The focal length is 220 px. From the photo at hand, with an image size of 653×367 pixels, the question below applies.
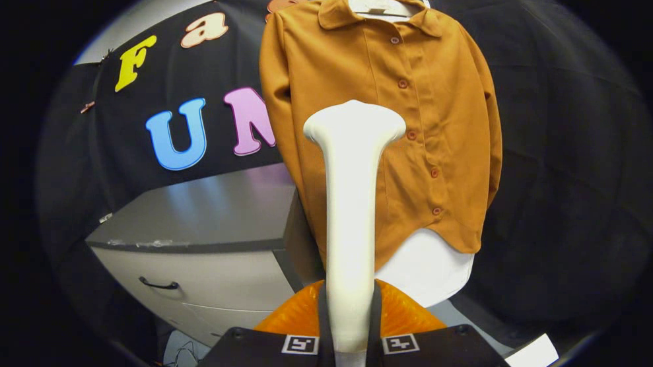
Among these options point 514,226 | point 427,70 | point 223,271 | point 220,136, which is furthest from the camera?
point 220,136

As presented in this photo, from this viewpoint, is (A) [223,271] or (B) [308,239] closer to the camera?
(A) [223,271]

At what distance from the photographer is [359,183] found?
0.133 meters

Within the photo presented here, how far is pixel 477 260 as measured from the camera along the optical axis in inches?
30.18

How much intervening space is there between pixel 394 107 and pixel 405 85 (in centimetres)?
5.0

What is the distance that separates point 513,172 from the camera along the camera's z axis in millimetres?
563

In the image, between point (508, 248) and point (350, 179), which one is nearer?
point (350, 179)

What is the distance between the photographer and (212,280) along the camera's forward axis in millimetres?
240

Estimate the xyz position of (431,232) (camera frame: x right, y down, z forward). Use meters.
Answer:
(0.203, 0.109, 0.377)

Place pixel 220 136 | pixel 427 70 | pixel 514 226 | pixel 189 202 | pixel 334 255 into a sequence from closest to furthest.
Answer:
pixel 334 255 → pixel 427 70 → pixel 189 202 → pixel 514 226 → pixel 220 136

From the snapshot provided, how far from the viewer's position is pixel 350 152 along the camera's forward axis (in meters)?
0.140

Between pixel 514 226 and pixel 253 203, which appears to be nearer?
pixel 253 203

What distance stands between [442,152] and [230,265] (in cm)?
38.2

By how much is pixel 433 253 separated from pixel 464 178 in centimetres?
18.8

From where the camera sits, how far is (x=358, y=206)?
12.8 centimetres

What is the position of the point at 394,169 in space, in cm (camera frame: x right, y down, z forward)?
(11.0, -2.7, 33.9)

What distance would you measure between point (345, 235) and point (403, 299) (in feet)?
0.181

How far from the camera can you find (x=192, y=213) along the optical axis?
12.05 inches

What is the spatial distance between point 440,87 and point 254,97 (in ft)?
2.321

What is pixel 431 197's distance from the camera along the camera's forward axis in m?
0.349

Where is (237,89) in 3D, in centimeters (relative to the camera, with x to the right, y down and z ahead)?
(-37.2, -43.7, 75.1)

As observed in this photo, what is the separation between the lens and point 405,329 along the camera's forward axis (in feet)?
0.229

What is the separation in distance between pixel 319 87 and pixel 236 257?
296 mm
